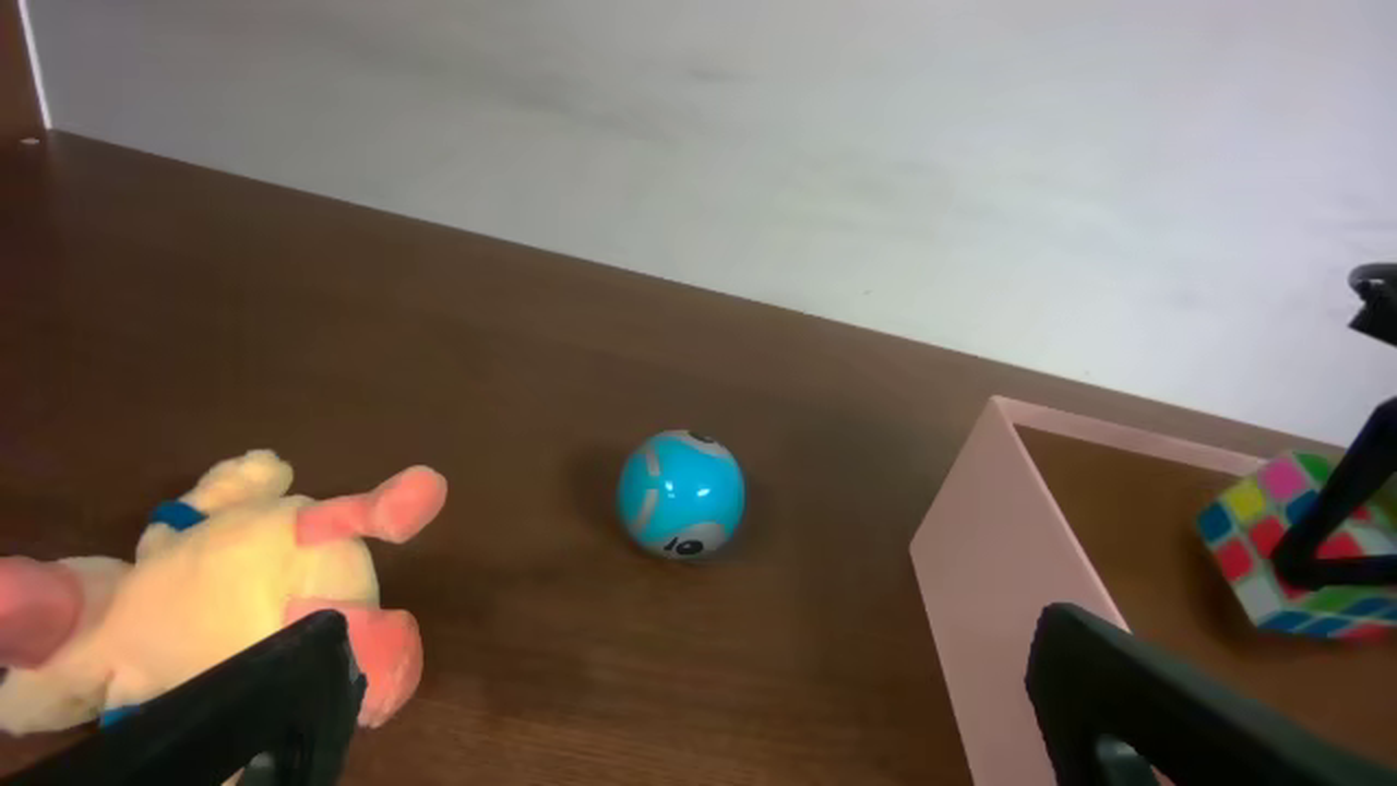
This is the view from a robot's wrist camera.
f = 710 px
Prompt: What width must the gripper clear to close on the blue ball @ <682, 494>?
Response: 5.7 centimetres

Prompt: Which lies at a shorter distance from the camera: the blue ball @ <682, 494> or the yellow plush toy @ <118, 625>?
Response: The yellow plush toy

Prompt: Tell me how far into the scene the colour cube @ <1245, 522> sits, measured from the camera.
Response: 31.2 centimetres

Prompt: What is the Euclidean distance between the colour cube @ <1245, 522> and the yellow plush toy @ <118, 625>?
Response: 43.3 centimetres

